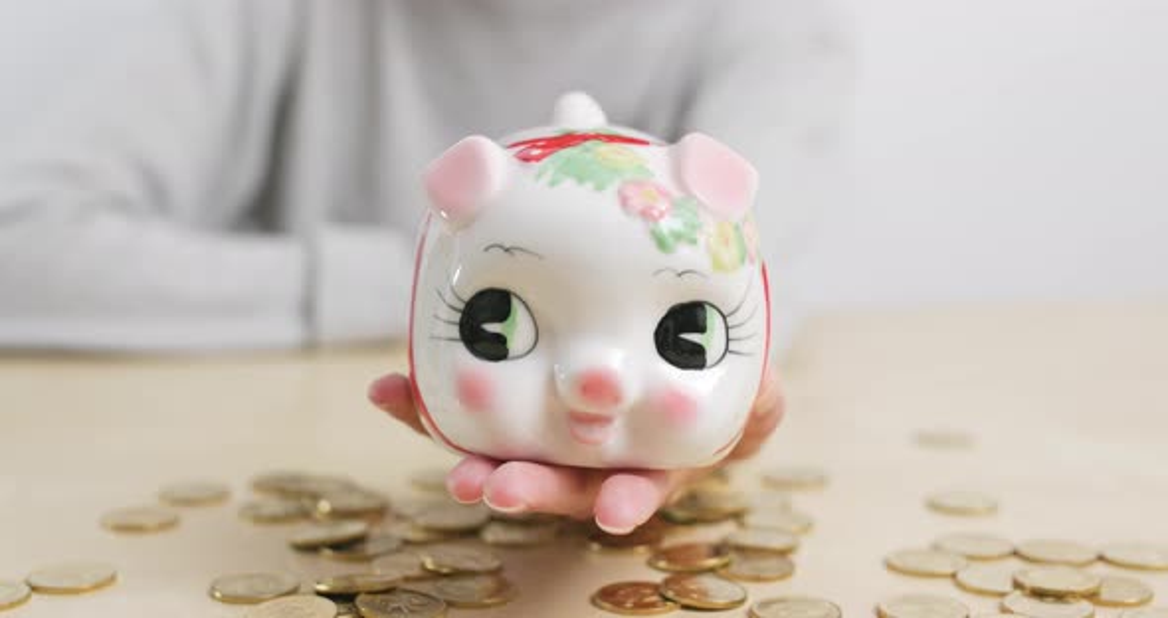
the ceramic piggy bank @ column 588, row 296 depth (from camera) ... 49.2 centimeters.
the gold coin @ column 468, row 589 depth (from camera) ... 54.1 centimeters.
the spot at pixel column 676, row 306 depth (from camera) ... 49.8 centimeters.
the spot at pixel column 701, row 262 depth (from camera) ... 49.5 centimeters.
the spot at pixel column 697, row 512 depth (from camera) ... 61.5 centimeters.
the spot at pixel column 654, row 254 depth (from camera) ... 49.1 centimeters.
